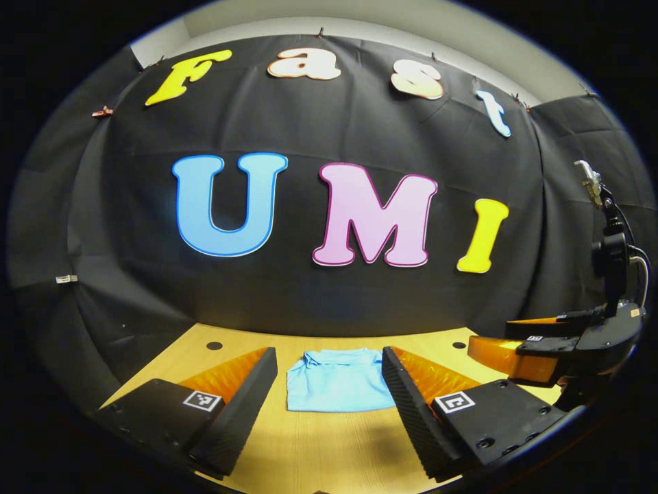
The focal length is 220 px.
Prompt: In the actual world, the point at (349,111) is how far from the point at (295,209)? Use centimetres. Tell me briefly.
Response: The distance is about 37.2cm.

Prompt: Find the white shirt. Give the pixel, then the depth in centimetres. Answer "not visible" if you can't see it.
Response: not visible

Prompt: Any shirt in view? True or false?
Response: true

